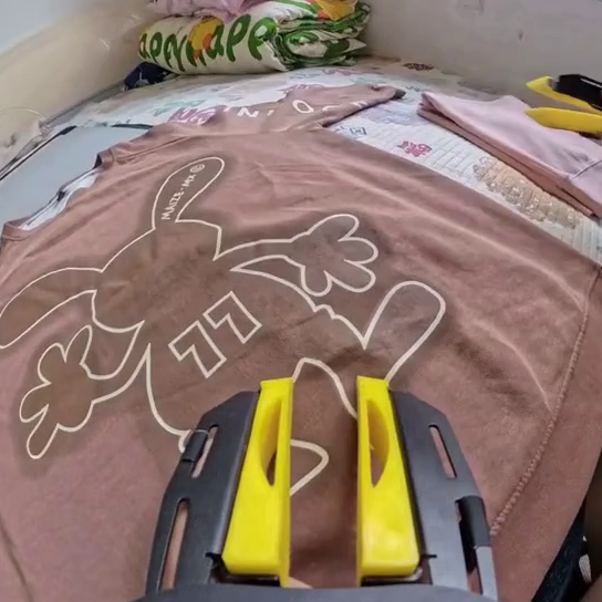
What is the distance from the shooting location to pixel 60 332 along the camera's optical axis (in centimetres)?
26.3

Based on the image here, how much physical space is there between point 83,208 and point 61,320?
0.237 m

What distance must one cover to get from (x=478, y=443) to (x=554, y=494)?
0.244 ft

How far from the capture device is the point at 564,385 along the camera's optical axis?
177 mm

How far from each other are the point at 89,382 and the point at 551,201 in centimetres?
62.5

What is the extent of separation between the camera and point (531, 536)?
0.121m

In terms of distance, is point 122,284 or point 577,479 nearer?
point 577,479

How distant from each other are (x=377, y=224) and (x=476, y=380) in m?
0.177

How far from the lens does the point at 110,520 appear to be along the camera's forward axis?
15.1cm

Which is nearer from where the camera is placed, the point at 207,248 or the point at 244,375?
the point at 244,375

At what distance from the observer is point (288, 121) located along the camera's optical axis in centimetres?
58.9

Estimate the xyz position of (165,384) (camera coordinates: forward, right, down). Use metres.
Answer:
(0.213, -0.102, 0.058)

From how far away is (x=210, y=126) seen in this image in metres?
0.612

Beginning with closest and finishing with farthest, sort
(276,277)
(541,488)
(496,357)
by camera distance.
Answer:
(541,488) < (496,357) < (276,277)

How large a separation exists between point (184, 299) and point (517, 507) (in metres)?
0.299

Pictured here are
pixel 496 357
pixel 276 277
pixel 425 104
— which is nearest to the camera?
pixel 496 357

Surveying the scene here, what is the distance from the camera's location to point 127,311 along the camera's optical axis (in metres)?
0.265

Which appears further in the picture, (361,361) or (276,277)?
(276,277)

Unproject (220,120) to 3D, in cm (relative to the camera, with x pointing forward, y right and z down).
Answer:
(64.2, -18.0, -41.1)

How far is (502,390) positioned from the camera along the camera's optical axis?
0.179m

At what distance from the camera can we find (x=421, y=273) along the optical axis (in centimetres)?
25.6

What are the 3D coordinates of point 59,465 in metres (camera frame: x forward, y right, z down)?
(0.178, -0.195, 0.113)

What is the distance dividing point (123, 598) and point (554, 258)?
1.590ft
